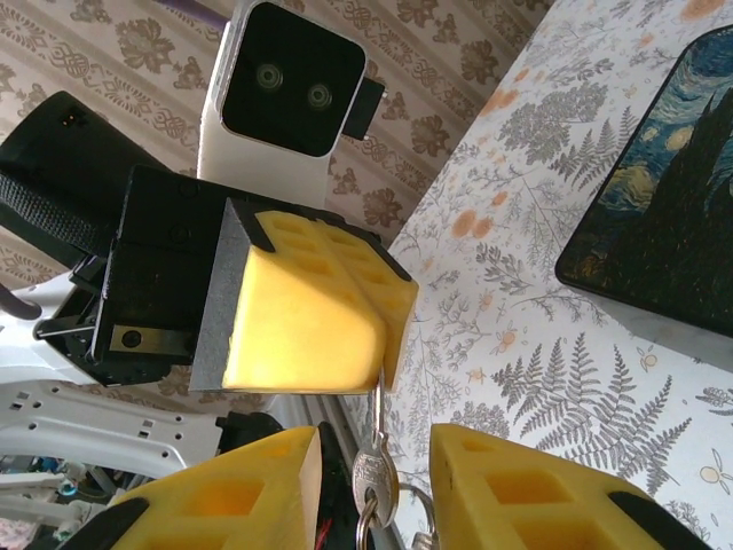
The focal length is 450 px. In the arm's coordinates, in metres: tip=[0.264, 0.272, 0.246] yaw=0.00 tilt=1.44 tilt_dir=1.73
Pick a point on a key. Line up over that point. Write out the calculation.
Key: at (376, 473)
Where the gripper would land: (381, 448)
Gap right in the picture ≈ -0.004 m
Gap up in the picture ≈ -0.003 m
Picture right, in the arm's axes = (cos(yaw), sin(yaw)) = (cos(0.00), sin(0.00)) = (1.000, 0.000)
Picture up, in the arm's axes = (-sin(yaw), cos(yaw)) = (0.000, 1.000)
Move = gap right × picture right + gap up × picture up = -0.004 × (1.000, 0.000) + (-0.003) × (0.000, 1.000) = (-0.004, -0.003) m
Goal = tip + move = (0.264, 0.272) + (-0.004, -0.003) = (0.260, 0.269) m
Distance to move = √((-0.004)² + (-0.003)²) = 0.005 m
Lined up to begin with (within 0.02 m)? 0.005 < 0.02, so yes
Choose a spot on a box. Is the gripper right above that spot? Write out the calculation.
Box: at (664, 217)
Where the gripper would land: (381, 448)
Gap right in the picture ≈ 0.073 m
Gap up in the picture ≈ 0.149 m
Picture right, in the arm's axes = (cos(yaw), sin(yaw)) = (cos(0.00), sin(0.00)) = (1.000, 0.000)
Picture up, in the arm's axes = (-sin(yaw), cos(yaw)) = (0.000, 1.000)
Move = gap right × picture right + gap up × picture up = 0.073 × (1.000, 0.000) + 0.149 × (0.000, 1.000) = (0.073, 0.149) m
Goal = tip + move = (0.264, 0.272) + (0.073, 0.149) = (0.337, 0.421) m
Distance to move = √(0.073² + 0.149²) = 0.166 m
Lined up (within 0.02 m)? 0.166 ≥ 0.02, so no
